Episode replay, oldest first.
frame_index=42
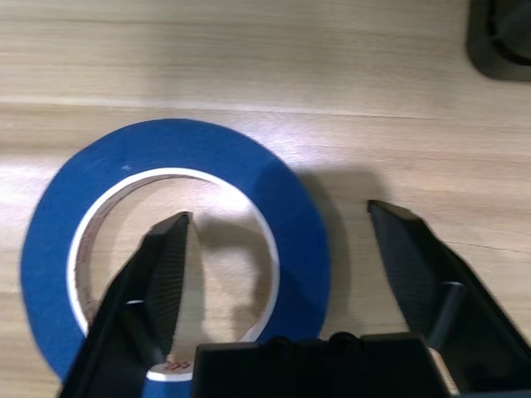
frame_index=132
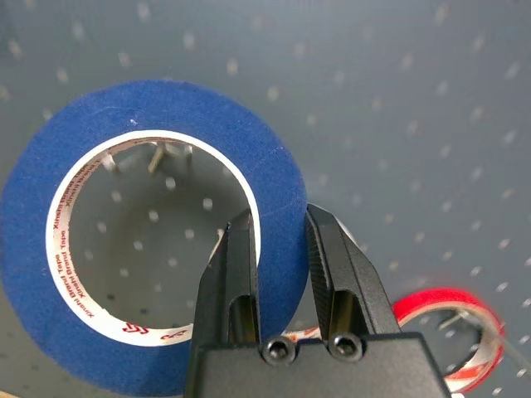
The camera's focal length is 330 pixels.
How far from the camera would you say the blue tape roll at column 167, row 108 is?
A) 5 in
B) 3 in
A)
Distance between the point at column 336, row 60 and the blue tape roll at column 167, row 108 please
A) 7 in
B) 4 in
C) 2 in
B)
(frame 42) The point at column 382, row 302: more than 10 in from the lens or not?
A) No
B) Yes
A)
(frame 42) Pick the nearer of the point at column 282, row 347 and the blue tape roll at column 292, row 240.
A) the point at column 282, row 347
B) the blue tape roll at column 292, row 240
A)
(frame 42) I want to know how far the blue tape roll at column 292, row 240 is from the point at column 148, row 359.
3 in
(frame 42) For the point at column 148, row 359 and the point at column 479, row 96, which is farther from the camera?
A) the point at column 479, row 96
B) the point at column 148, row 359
A)
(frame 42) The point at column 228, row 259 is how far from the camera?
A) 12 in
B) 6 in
B)
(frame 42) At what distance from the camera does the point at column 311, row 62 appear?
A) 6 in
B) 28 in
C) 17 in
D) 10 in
A)
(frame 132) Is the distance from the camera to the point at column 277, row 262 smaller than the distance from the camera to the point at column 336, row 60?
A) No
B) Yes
B)
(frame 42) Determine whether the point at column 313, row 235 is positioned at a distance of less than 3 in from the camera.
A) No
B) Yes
A)
